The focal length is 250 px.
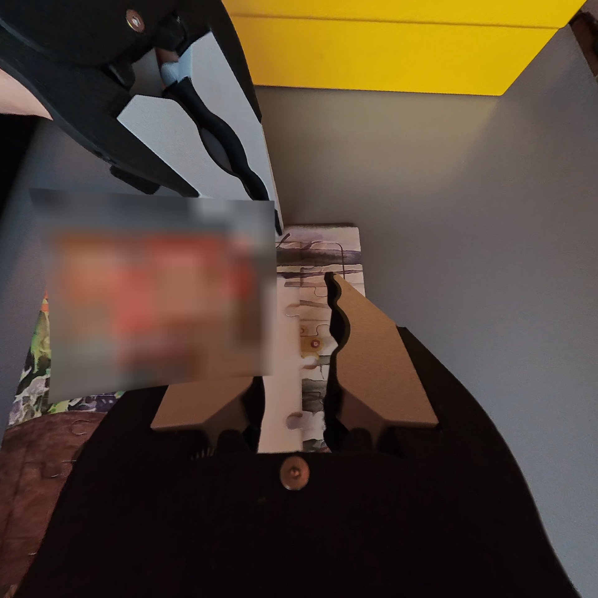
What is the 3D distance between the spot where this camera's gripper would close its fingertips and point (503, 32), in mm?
238

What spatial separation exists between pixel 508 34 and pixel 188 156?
0.250m

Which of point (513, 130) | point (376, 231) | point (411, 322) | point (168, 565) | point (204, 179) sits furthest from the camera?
point (513, 130)

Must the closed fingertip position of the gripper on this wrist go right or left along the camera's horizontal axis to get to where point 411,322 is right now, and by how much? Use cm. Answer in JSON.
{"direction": "right", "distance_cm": 7.7}

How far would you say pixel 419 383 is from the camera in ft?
0.240

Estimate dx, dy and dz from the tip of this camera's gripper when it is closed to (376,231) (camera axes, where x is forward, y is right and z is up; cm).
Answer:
(3.5, 6.0, 3.7)

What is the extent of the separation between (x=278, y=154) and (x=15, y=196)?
0.205m

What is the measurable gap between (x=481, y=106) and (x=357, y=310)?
25.9 cm

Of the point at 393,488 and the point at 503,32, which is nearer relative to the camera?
the point at 393,488

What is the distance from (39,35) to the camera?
0.256 feet

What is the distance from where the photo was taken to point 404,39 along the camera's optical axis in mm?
190

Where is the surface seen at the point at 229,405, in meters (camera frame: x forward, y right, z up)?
(0.067, -0.019, -0.028)

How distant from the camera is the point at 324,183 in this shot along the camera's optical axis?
0.658 feet

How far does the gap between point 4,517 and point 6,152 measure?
0.807ft

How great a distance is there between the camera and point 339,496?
4.7 centimetres

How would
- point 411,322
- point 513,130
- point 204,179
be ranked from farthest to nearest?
point 513,130, point 411,322, point 204,179

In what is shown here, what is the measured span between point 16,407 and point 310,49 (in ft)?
1.053

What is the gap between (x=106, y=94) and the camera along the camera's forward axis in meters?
0.095

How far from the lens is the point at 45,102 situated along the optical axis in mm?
86

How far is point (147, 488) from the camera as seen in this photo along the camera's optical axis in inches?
1.89

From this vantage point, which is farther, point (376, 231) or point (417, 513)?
point (376, 231)

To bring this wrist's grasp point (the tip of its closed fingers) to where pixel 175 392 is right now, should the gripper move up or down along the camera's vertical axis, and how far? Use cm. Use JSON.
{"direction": "down", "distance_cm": 3.9}

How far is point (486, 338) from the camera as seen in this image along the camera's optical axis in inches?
6.54

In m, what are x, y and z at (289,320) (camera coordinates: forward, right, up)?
(0.168, -0.007, -0.014)

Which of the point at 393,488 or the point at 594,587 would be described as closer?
the point at 393,488

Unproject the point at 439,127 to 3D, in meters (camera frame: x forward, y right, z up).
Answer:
(0.219, 0.123, 0.150)

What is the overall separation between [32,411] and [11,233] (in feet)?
0.429
